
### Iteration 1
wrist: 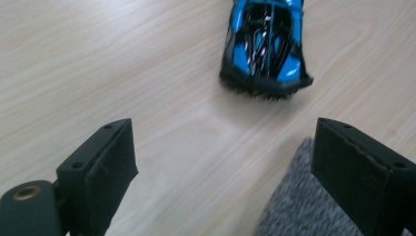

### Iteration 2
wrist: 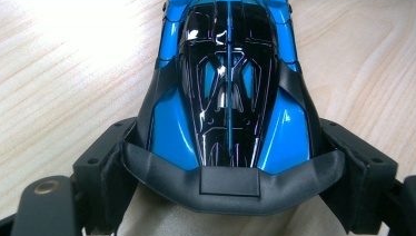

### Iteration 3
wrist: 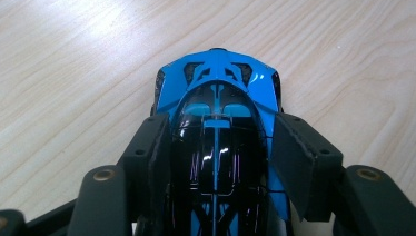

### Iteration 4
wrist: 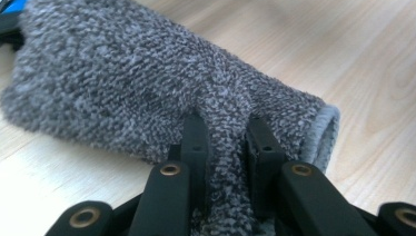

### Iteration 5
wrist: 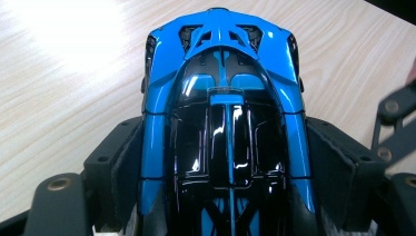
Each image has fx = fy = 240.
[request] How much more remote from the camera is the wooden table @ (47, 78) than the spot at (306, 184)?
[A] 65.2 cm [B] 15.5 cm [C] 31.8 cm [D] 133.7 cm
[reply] B
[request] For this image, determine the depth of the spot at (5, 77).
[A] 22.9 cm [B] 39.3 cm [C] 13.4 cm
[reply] A
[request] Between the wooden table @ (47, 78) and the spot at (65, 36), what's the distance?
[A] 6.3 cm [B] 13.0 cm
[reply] A
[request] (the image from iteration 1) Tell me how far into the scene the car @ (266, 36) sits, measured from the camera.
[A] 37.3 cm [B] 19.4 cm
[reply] B
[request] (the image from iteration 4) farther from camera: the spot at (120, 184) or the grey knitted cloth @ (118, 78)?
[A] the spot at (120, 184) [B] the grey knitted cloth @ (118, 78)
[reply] A
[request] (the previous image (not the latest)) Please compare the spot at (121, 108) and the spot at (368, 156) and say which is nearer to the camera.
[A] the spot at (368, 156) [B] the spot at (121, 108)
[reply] B
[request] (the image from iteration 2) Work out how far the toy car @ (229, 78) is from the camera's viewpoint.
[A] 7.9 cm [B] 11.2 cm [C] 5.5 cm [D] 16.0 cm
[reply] A
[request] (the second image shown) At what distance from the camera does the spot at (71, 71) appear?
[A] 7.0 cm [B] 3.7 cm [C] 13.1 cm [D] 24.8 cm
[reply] C
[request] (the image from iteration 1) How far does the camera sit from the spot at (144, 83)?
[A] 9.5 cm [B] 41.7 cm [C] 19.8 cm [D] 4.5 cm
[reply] C
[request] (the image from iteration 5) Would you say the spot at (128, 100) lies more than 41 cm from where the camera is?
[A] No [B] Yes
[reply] A
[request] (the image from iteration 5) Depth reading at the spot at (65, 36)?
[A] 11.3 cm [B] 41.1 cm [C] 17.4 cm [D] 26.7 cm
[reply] D
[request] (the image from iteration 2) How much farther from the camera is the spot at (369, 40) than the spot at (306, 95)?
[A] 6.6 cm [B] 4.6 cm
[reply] A
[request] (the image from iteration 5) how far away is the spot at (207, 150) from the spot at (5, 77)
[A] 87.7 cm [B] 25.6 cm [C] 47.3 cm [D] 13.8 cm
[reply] B
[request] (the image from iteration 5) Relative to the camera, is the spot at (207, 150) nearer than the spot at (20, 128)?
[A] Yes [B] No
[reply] A
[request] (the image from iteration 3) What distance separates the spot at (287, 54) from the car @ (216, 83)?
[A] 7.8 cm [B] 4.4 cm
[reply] A
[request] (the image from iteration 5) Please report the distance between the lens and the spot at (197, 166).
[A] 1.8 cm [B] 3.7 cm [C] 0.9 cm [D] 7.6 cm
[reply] D
